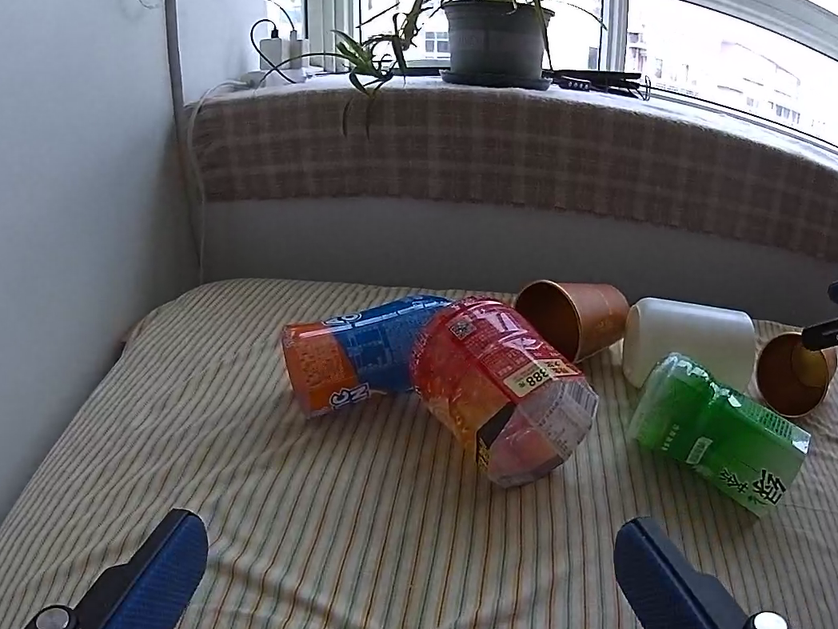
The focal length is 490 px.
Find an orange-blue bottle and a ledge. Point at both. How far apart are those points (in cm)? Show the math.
Orange-blue bottle: pixel (349, 357), depth ≈ 30.9 cm
Ledge: pixel (524, 145), depth ≈ 48.7 cm
Difference in the image plane ≈ 29.4 cm
Depth difference = 48.7 − 30.9 = 17.8 cm
Total distance = √(difference in the image plane² + depth difference²) = √(29.4² + 17.8²) = 34.4 cm
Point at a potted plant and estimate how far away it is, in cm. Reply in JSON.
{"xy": [496, 33], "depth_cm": 48.9}
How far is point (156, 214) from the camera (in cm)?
51.0
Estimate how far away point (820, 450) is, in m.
0.296
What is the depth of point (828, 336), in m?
0.245
